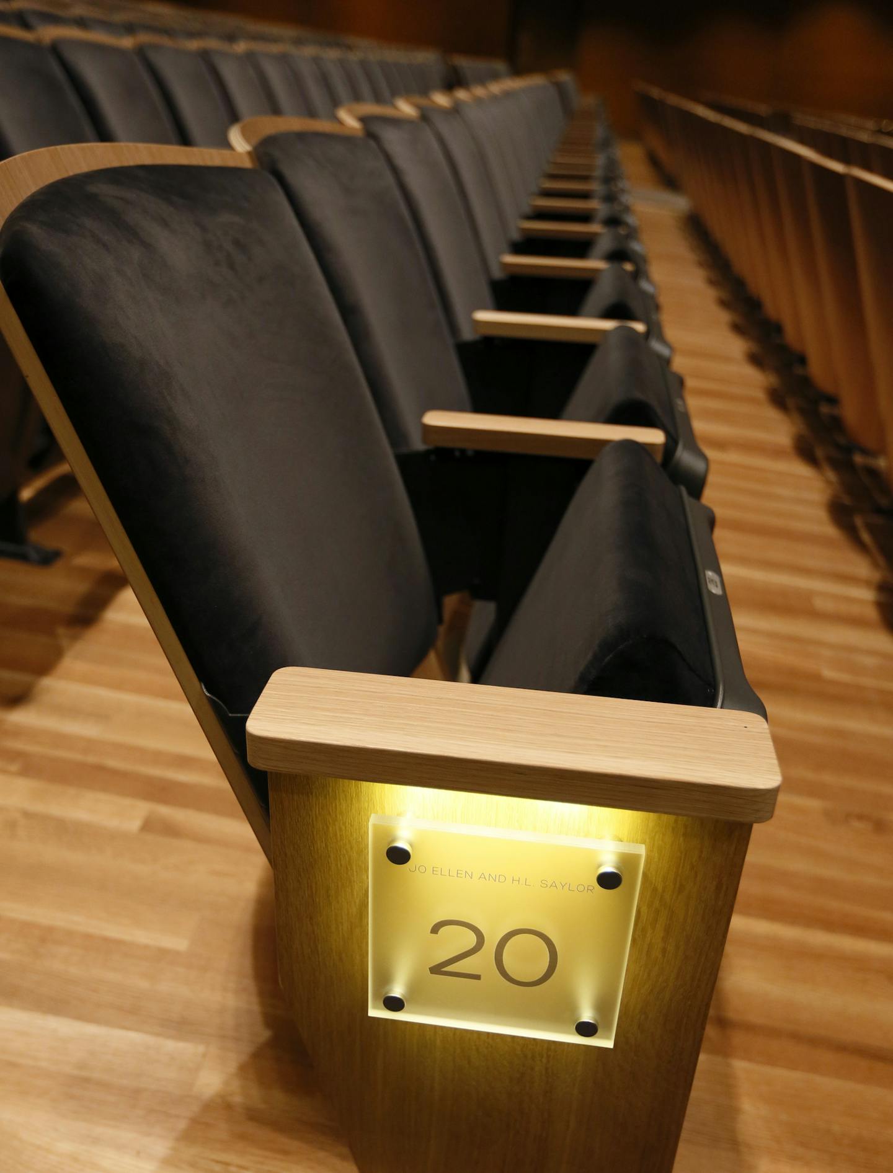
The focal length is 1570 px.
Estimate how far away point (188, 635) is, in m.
0.951
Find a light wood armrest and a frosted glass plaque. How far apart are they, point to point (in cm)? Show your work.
Light wood armrest: pixel (515, 743), depth: about 86.6 cm
Frosted glass plaque: pixel (500, 928), depth: about 94.1 cm
Gap in the image plane: about 11.9 cm
Depth gap = 94.1 - 86.6 = 7.5 cm
Distance = sqrt(gap in the image plane^2 + depth gap^2) = sqrt(11.9^2 + 7.5^2) = 14.1 cm
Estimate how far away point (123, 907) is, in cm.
140.3
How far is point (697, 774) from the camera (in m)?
0.850
